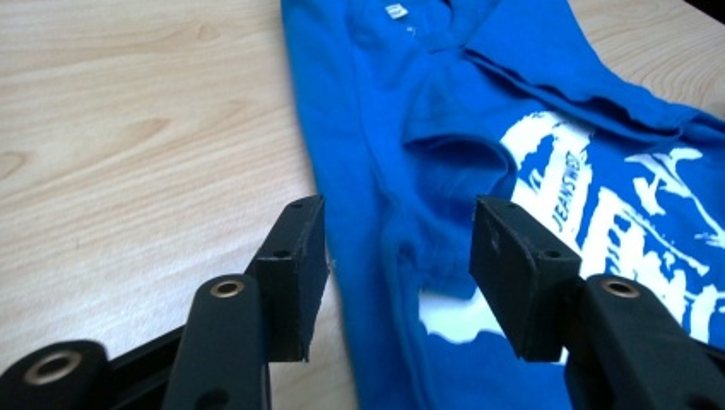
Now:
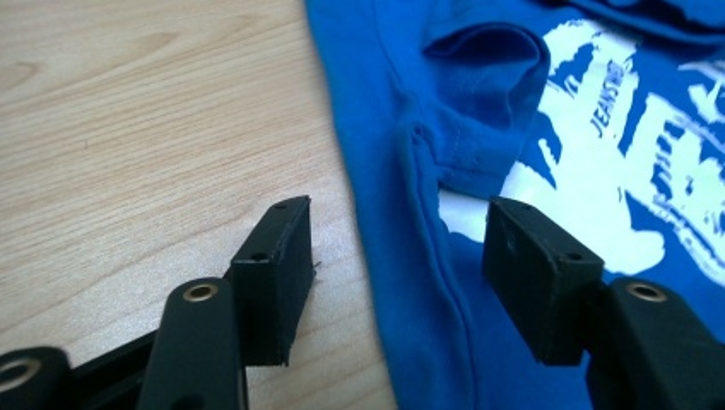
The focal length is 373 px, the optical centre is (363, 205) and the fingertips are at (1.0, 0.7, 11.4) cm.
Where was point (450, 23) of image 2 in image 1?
[429, 124]
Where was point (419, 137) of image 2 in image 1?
[403, 256]
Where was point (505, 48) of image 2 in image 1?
[477, 157]
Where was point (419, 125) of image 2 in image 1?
[403, 244]
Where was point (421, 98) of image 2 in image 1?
[403, 202]
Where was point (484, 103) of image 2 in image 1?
[459, 209]
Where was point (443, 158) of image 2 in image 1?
[423, 265]
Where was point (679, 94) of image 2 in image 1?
[626, 187]
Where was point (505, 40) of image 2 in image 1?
[477, 150]
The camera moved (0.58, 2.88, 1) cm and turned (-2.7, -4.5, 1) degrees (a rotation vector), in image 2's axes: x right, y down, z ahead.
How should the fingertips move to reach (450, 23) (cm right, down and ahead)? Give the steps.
Match in image 1: (429, 124)
Lens distortion: small
Corrected for the turn = (429, 124) rotated by (2.7, 4.5, -1) degrees = (459, 102)
Shift in y = 102 − 23 = 79 px
Pixels from centre = 102 − 205 = -103 px
Depth = (focal length × move down − pixels from centre × move ahead) ÷ shift = (373 × 2.88 − (-103) × 1) ÷ 79 = (1074.24 − (-103)) ÷ 79 = 1177.24 ÷ 79 = 14.9 cm
Right of the camera = (x − centre x) × depth ÷ focal length = (450 − 363) × 14.9 ÷ 373 = 3.5 cm
Down from the camera = (y − centre y) × depth ÷ focal length = (23 − 205) × 14.9 ÷ 373 = -7.3 cm
From the fingertips = (right, down, depth) − fingertips = (3.5, -7.3, 14.9) − (1.0, 0.7, 11.4) = (2.5, -8.0, 3.5) cm
Would the fingertips close on that exact spot? no
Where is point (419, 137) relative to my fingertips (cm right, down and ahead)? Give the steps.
Match in image 1: (403, 256)
Lens distortion: small
Corrected for the turn = (403, 256) rotated by (2.7, 4.5, -1) degrees = (433, 238)
Shift in y = 238 − 137 = 101 px
Pixels from centre = 238 − 205 = 33 px
Depth = (focal length × move down − pixels from centre × move ahead) ÷ shift = (373 × 2.88 − 33 × 1) ÷ 101 = (1074.24 − 33) ÷ 101 = 1041.24 ÷ 101 = 10.3 cm
Right of the camera = (x − centre x) × depth ÷ focal length = (419 − 363) × 10.3 ÷ 373 = 1.5 cm
Down from the camera = (y − centre y) × depth ÷ focal length = (137 − 205) × 10.3 ÷ 373 = -1.9 cm
From the fingertips = (right, down, depth) − fingertips = (1.5, -1.9, 10.3) − (1.0, 0.7, 11.4) = (0.5, -2.6, -1.1) cm
Would the fingertips close on that exact spot? no
